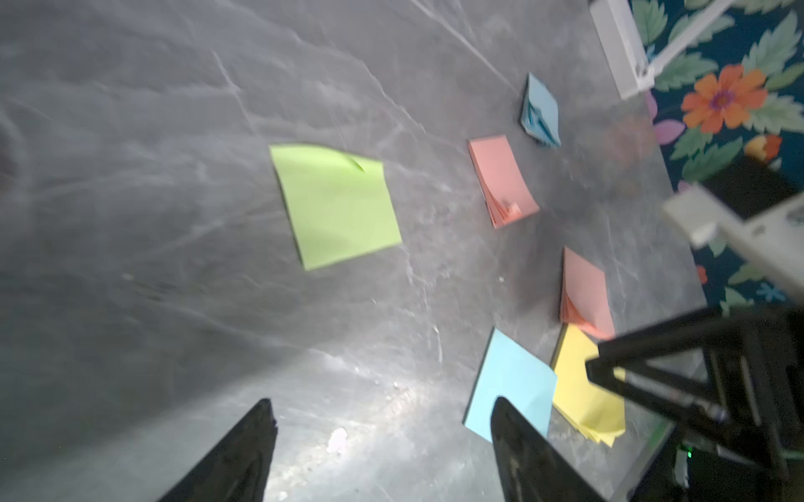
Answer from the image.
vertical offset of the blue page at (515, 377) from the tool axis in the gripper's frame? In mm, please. 109 millimeters down
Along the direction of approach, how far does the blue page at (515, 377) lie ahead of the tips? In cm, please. 10.6 centimeters
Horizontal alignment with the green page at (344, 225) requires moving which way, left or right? left
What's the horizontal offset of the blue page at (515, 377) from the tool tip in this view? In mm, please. 108 millimeters to the right
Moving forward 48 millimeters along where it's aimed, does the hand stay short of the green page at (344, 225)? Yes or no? yes
